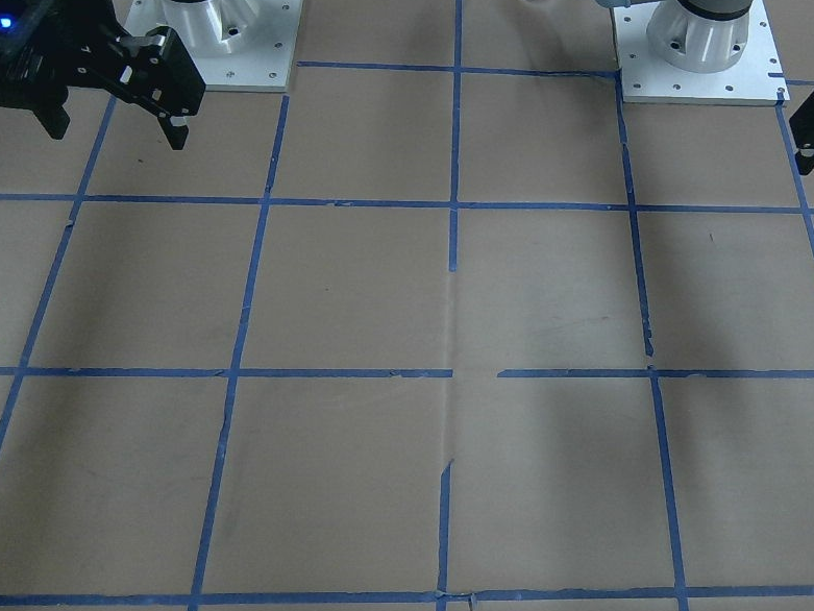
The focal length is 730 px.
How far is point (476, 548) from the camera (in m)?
0.759
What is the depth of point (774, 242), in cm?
96.8
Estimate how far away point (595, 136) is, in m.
1.043
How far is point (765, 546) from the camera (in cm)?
77.4
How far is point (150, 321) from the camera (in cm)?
86.7
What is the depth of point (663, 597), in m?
0.742
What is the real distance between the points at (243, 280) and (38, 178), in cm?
32.4
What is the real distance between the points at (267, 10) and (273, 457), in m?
0.687
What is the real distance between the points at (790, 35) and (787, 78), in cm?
10.0
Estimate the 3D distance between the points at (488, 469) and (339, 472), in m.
0.163
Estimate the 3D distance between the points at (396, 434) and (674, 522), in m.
0.319
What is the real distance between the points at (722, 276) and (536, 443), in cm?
33.0
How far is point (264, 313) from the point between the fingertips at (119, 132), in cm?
35.8
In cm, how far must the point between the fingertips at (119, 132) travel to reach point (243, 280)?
36.4
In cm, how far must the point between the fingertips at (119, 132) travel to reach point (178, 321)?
36.4
